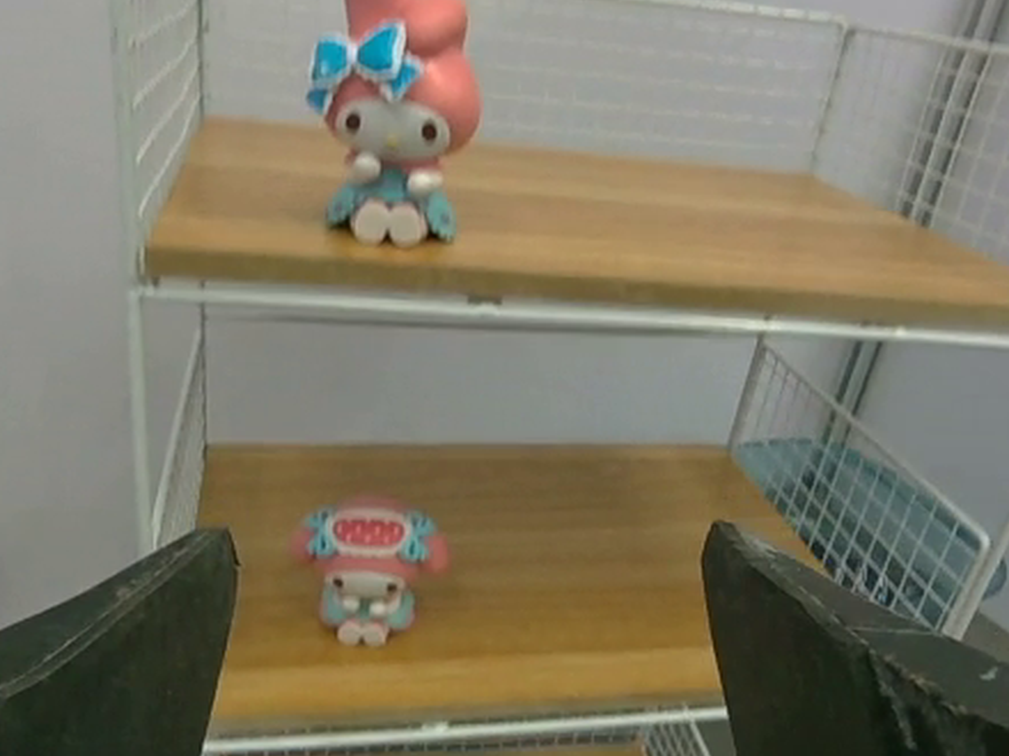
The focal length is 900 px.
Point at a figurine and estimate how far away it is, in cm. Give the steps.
Location: (393, 88)
Opposite edges: (312, 70), (480, 107)
Apparent size = sqrt((480 - 312)^2 + (107 - 70)^2) = 172 px
Real size ≈ 4.5 cm
Distance = focal length * real size / apparent size = 900 * 4.5 / 172 = 23.5 cm
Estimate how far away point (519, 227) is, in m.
0.283
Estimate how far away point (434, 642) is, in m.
0.352
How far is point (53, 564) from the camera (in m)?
0.659
